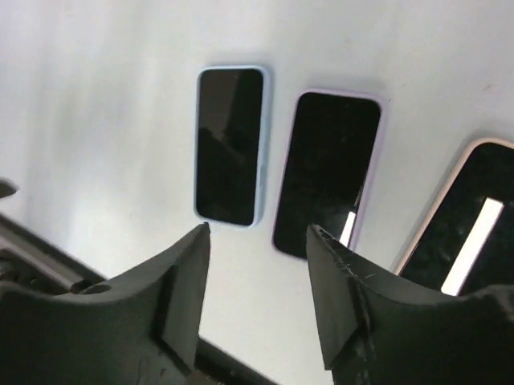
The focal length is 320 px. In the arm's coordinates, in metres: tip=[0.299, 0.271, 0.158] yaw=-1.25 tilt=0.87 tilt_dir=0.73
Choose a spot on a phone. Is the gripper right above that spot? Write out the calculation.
Phone: pixel (233, 104)
Where the gripper would land: (324, 198)
Error right in the picture: about -0.085 m
Error up in the picture: about 0.083 m
Picture right, in the arm's axes = (cos(yaw), sin(yaw)) = (cos(-1.25), sin(-1.25)) = (0.315, -0.949)
Picture up, in the arm's axes = (-sin(yaw), cos(yaw)) = (0.949, 0.315)
Move = error right * picture right + error up * picture up = -0.085 * (0.315, -0.949) + 0.083 * (0.949, 0.315) = (0.052, 0.107) m
Goal = tip + move = (0.299, 0.271) + (0.052, 0.107) = (0.351, 0.378) m
Distance to move = sqrt(0.052^2 + 0.107^2) = 0.119 m
Lined up (within 0.02 m)? 0.119 >= 0.02, so no
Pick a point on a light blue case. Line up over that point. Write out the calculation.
Light blue case: pixel (261, 172)
Where the gripper would land: (324, 198)
Error right in the picture: about -0.059 m
Error up in the picture: about 0.020 m
Picture right, in the arm's axes = (cos(yaw), sin(yaw)) = (cos(-1.25), sin(-1.25)) = (0.315, -0.949)
Picture up, in the arm's axes = (-sin(yaw), cos(yaw)) = (0.949, 0.315)
Move = error right * picture right + error up * picture up = -0.059 * (0.315, -0.949) + 0.020 * (0.949, 0.315) = (0.000, 0.062) m
Goal = tip + move = (0.299, 0.271) + (0.000, 0.062) = (0.299, 0.333) m
Distance to move = sqrt(0.000^2 + 0.062^2) = 0.062 m
Lined up to begin with (within 0.02 m)? 0.062 >= 0.02, so no
